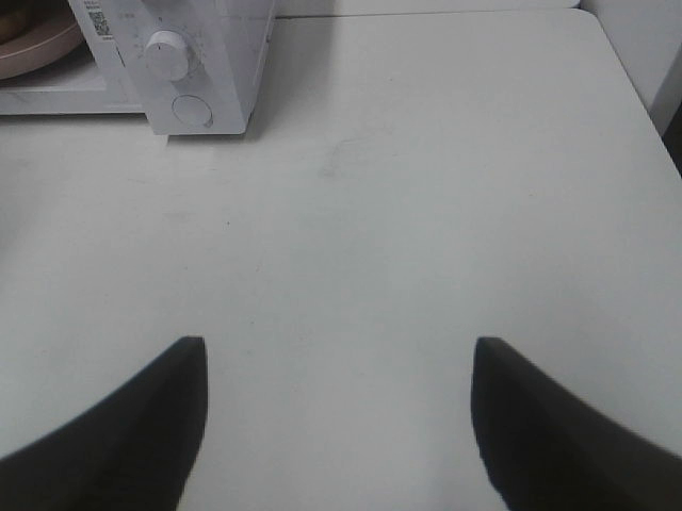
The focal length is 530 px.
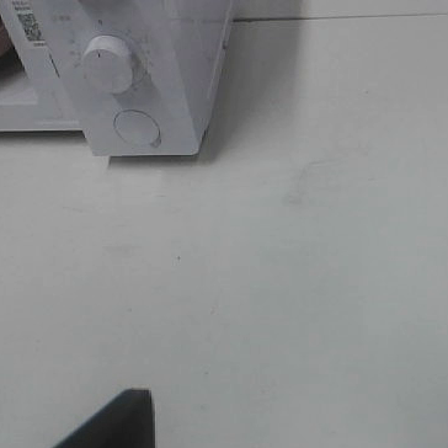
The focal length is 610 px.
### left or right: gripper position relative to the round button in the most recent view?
right

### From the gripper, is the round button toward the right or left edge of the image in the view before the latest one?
left

